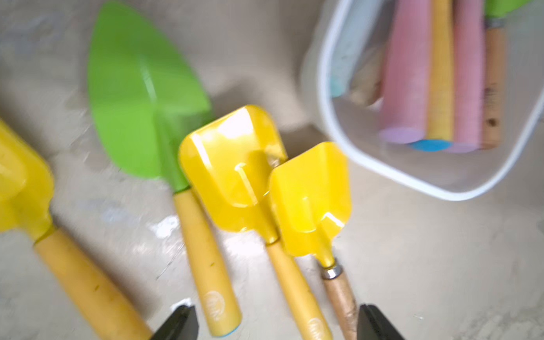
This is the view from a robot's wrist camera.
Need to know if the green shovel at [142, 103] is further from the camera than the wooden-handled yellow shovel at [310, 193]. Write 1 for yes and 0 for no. 0
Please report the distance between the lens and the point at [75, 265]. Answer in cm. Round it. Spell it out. seventeen centimetres
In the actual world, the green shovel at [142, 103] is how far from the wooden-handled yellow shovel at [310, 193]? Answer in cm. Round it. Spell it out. thirteen centimetres
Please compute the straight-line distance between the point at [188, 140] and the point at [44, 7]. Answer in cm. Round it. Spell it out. ten centimetres
